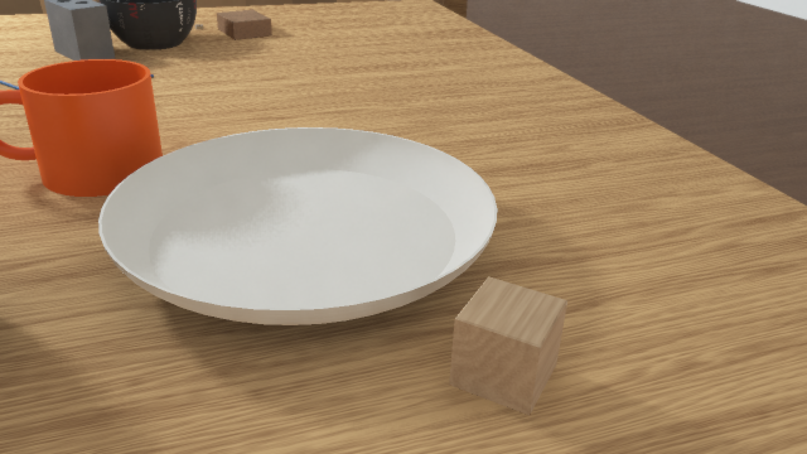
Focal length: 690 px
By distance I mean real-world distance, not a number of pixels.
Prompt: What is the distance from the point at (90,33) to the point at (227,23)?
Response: ~7.2 inches.

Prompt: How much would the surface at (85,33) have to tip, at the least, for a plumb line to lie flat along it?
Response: ~0 deg.

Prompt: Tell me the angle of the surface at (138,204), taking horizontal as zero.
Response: ~43 deg.

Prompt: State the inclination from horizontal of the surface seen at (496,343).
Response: ~90 deg.

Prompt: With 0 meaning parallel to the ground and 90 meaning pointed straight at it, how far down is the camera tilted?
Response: ~29 deg.

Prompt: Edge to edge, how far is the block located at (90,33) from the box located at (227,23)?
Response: ~6.1 inches.

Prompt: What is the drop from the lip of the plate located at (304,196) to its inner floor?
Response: ~1.0 inches.

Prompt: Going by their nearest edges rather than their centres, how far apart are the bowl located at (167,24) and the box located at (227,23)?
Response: ~1.7 inches.

